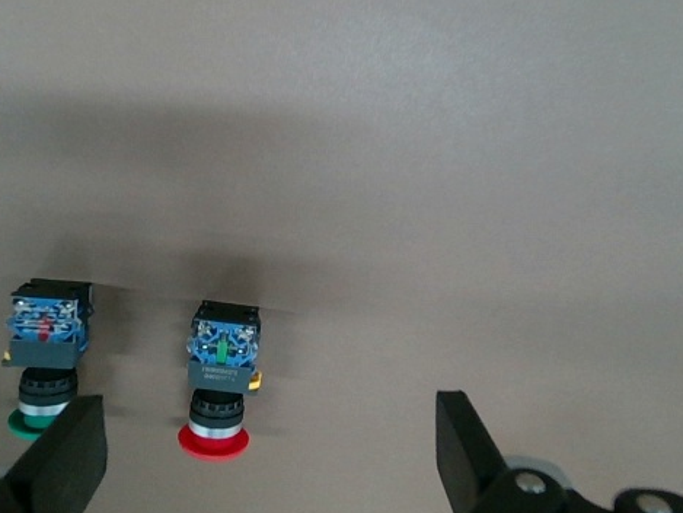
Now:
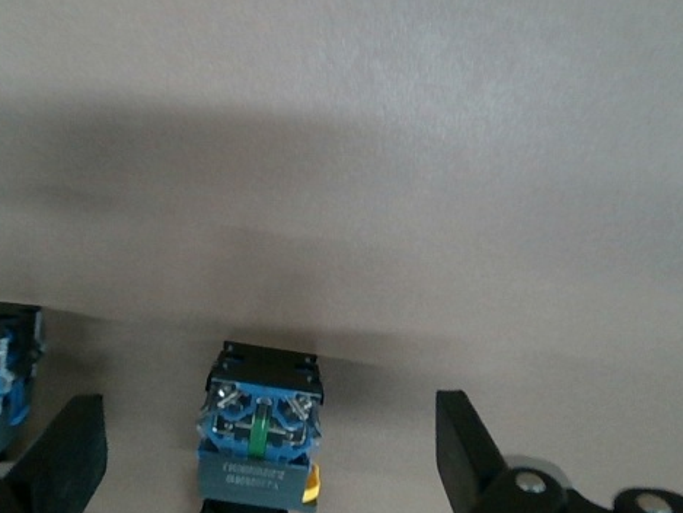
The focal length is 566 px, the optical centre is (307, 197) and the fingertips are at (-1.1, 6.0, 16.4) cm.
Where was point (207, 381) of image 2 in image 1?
[192, 319]
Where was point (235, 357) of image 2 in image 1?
[208, 308]
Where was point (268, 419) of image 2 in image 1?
[227, 341]
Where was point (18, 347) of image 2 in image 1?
[82, 305]
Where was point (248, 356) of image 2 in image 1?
[215, 307]
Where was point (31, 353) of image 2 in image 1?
[88, 310]
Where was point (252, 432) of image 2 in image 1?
[218, 349]
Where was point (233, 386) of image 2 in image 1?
[206, 323]
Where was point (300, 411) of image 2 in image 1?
[245, 336]
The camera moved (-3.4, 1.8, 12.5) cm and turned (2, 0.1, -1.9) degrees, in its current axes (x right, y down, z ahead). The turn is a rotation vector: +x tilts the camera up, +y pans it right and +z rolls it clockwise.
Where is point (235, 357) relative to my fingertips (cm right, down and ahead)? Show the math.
Same point in image 1: (208, 308)
Lens distortion: small
Without the rotation = (208, 308) rotated by (-2, -0.1, 1.9) degrees = (202, 325)
Shift in x = 202 - 235 = -33 px
Pixels from centre = 202 - 307 = -105 px
Depth = (focal length * move right - pixels from centre * move ahead) / shift = (566 * (-3.4) - (-105) * 12.5) / (-33) = (-1924.4 - (-1312.5)) / (-33) = -611.9 / (-33) = 18.5 cm
Right of the camera = (x - centre x) * depth / focal length = (235 - 307) * 18.5 / 566 = -2.4 cm
Down from the camera = (y - centre y) * depth / focal length = (357 - 197) * 18.5 / 566 = 5.2 cm
From the fingertips = (right, down, depth) - fingertips = (-2.4, 5.2, 18.5) - (-1.1, 6.0, 16.4) = (-1.3, -0.8, 2.1) cm
Between the fingers? no
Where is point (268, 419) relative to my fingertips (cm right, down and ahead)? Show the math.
Same point in image 1: (227, 341)
Lens distortion: small
Without the rotation = (227, 341) rotated by (-2, -0.1, 1.9) degrees = (220, 359)
Shift in y = 359 - 419 = -60 px
Pixels from centre = 359 - 197 = 162 px
Depth = (focal length * move down - pixels from centre * move ahead) / shift = (566 * 1.8 - 162 * 12.5) / (-60) = (1018.8 - 2025) / (-60) = -1006.2 / (-60) = 16.8 cm
Right of the camera = (x - centre x) * depth / focal length = (268 - 307) * 16.8 / 566 = -1.2 cm
Down from the camera = (y - centre y) * depth / focal length = (419 - 197) * 16.8 / 566 = 6.6 cm
From the fingertips = (right, down, depth) - fingertips = (-1.2, 6.6, 16.8) - (-1.1, 6.0, 16.4) = (-0.1, 0.6, 0.4) cm
Between the fingers? yes
